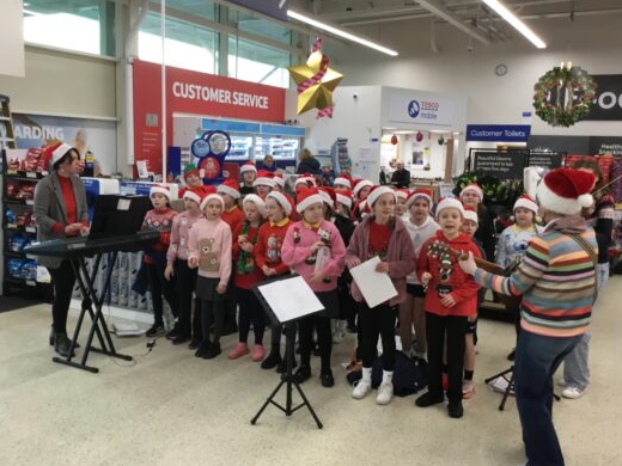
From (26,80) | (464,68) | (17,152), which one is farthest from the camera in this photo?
(464,68)

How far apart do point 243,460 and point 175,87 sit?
8947 millimetres

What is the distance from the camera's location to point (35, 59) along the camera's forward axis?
29.3 feet

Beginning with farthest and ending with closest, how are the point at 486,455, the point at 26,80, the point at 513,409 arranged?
the point at 26,80
the point at 513,409
the point at 486,455

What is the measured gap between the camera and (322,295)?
4.00 meters

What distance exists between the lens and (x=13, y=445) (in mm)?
3188

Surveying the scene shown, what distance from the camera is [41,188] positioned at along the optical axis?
4367mm

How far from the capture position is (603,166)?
8.64 meters

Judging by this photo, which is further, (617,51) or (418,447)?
(617,51)

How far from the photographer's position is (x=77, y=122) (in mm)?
9796

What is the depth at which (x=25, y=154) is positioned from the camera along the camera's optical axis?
6.09 m

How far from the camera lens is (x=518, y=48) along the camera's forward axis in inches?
605

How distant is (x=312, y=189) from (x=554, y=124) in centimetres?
496

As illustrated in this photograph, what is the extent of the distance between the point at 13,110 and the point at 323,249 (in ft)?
22.2

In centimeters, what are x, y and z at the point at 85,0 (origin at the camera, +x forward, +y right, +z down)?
(983, -390, -403)

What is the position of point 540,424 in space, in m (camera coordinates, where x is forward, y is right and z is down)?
(2.81, 1.12, 0.94)

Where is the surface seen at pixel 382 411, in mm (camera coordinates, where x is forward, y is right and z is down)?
(3750, 464, 1167)

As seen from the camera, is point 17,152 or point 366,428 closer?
point 366,428

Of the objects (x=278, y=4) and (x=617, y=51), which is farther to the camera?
(x=617, y=51)

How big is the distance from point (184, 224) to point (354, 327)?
1.90 meters

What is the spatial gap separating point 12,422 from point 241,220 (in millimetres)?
2224

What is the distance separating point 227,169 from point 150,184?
342 centimetres

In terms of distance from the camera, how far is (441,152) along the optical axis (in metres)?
16.3
